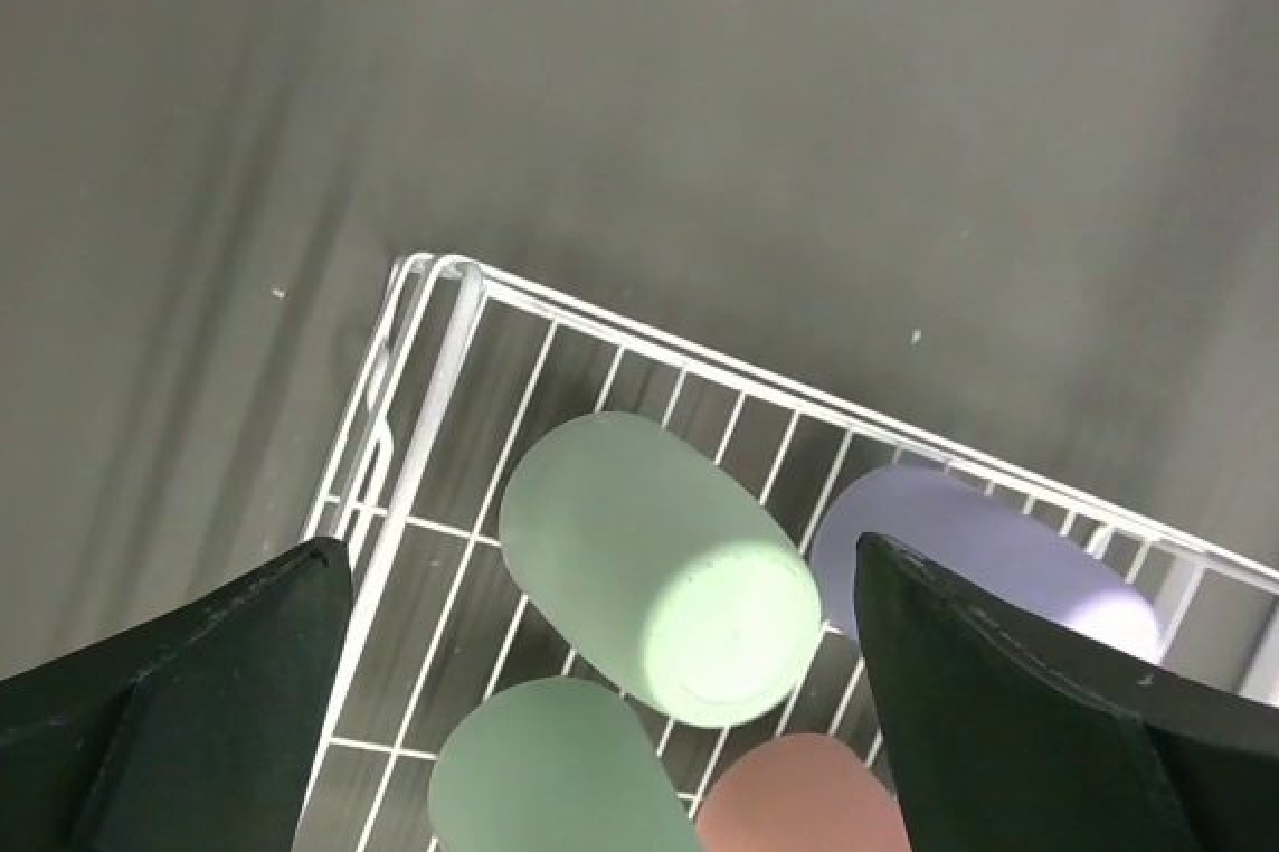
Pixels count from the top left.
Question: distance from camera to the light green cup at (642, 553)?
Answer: 226 millimetres or so.

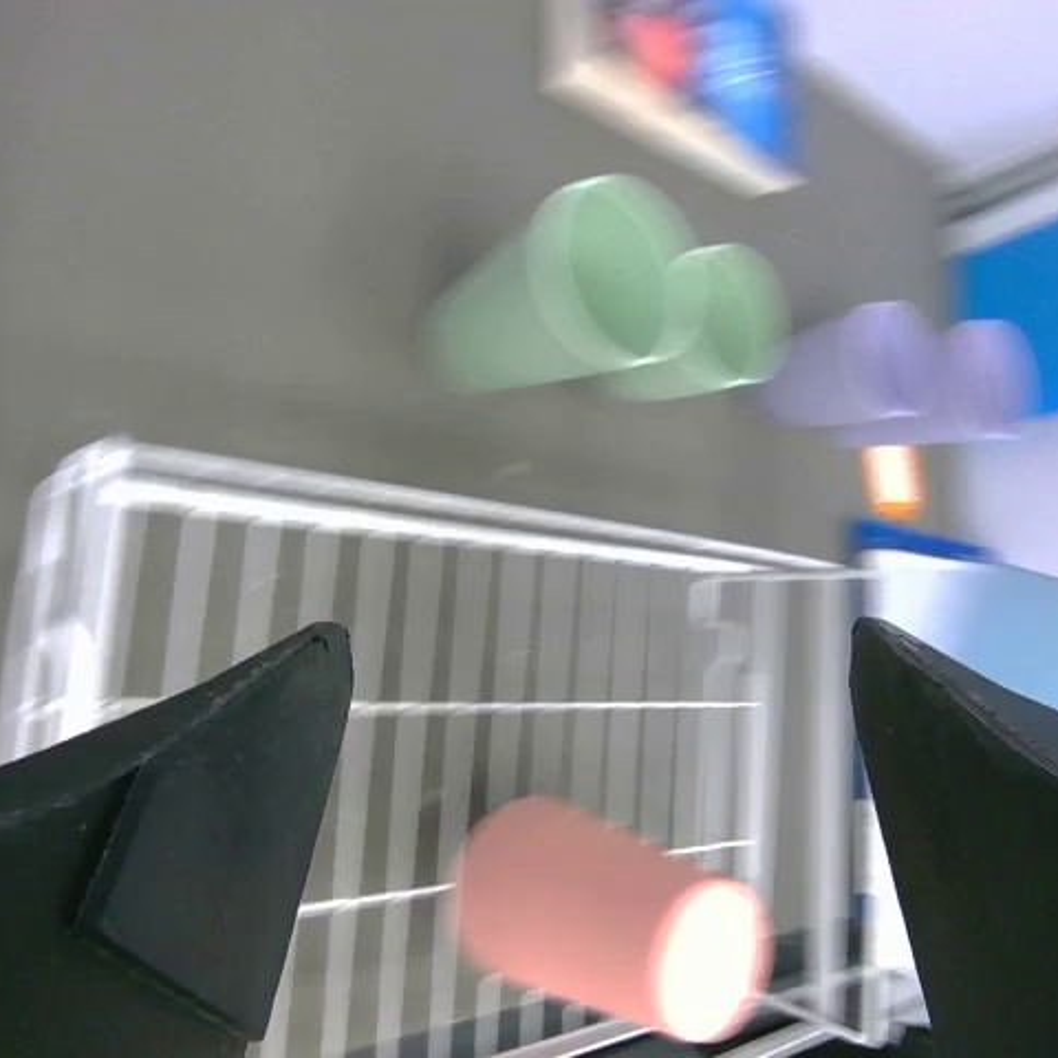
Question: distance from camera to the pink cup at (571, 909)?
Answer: 355 millimetres or so.

